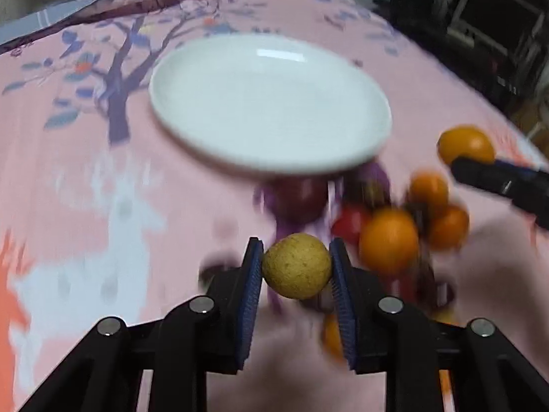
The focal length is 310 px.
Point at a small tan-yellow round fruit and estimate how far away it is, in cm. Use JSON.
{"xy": [297, 267], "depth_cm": 11.1}
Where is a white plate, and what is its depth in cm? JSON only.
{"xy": [272, 103], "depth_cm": 33.4}
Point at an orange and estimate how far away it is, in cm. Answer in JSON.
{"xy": [389, 238], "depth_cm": 19.2}
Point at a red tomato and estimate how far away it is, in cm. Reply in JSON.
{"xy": [353, 218], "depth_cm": 22.1}
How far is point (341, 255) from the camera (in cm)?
10.7
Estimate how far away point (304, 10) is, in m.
0.614
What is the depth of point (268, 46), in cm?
39.5
